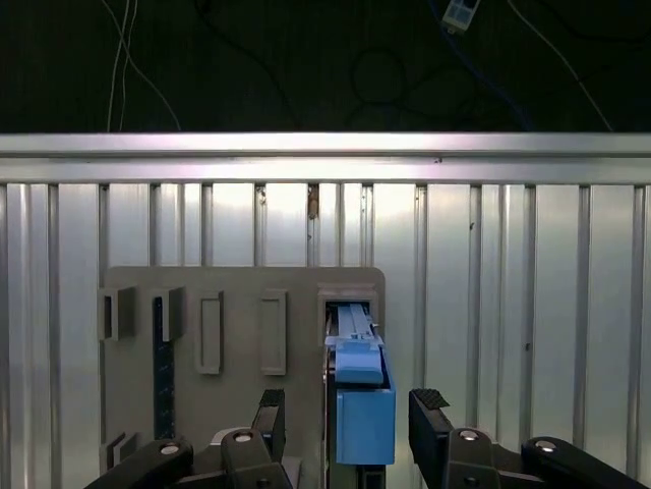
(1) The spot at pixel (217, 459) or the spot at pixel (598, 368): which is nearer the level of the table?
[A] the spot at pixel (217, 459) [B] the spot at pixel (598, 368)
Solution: B
